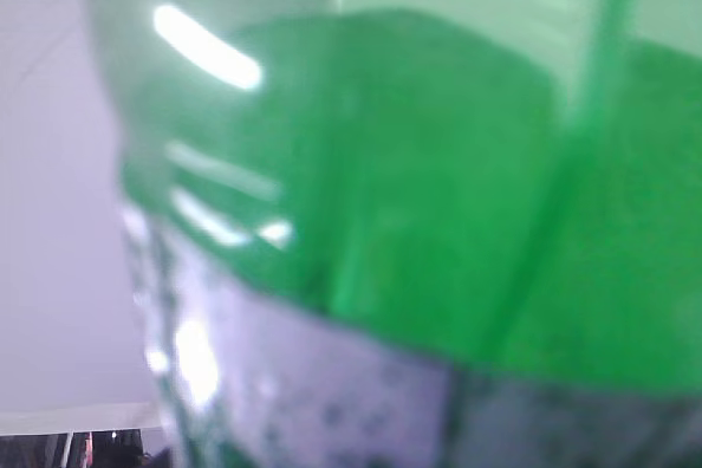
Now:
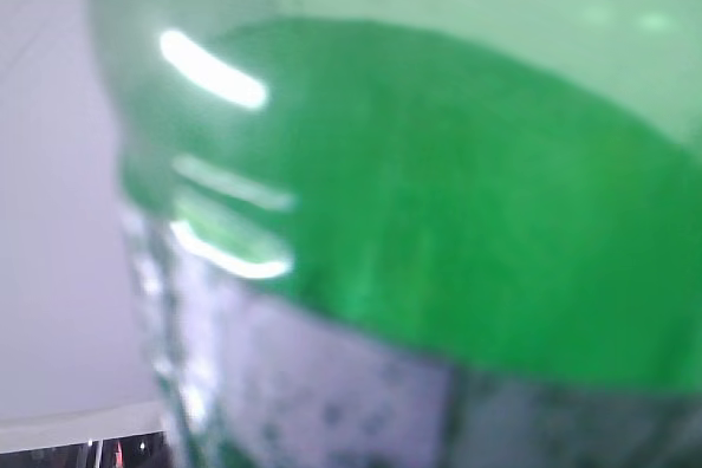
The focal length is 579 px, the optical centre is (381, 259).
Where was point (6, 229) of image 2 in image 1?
[11, 222]
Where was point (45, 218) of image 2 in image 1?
[52, 213]
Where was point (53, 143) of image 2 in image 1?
[68, 141]
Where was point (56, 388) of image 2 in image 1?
[44, 382]
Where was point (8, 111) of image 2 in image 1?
[26, 106]
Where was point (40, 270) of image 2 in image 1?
[41, 264]
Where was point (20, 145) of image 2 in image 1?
[34, 140]
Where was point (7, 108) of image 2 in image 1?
[25, 102]
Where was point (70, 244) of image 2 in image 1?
[74, 240]
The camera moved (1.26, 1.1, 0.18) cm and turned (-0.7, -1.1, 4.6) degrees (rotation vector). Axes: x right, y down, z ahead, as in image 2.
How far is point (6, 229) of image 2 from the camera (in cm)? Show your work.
Match in image 1: (11, 222)
Lens distortion: small
Without the rotation = (11, 222) rotated by (0.7, 1.1, -4.6) degrees = (24, 244)
Disparity in x = 24 - 6 = 18 px
Pixels from centre = 24 - 381 = -357 px
Depth = (focal length * move right - pixels from centre * move ahead) / disparity = (579 * 1.26 - (-357) * 0.18) / 18 = (729.54 - (-64.26)) / 18 = 793.8 / 18 = 44.1 cm
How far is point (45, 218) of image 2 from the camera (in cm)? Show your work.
Match in image 1: (52, 213)
Lens distortion: small
Without the rotation = (52, 213) rotated by (0.7, 1.1, -4.6) degrees = (63, 232)
Disparity in x = 63 - 45 = 18 px
Pixels from centre = 63 - 381 = -318 px
Depth = (focal length * move right - pixels from centre * move ahead) / disparity = (579 * 1.26 - (-318) * 0.18) / 18 = (729.54 - (-57.24)) / 18 = 786.78 / 18 = 43.7 cm
